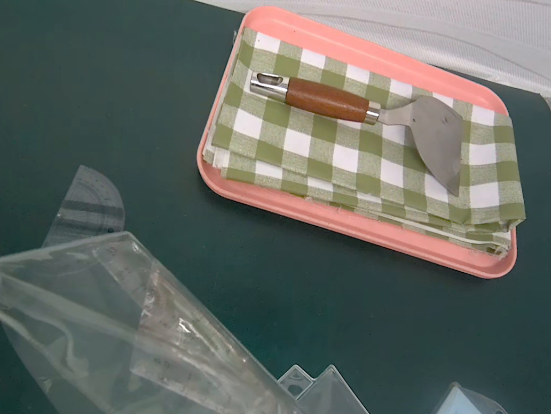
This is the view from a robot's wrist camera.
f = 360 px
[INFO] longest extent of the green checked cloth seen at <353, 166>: 30.1 centimetres
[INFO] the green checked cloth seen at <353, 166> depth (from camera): 34.7 centimetres
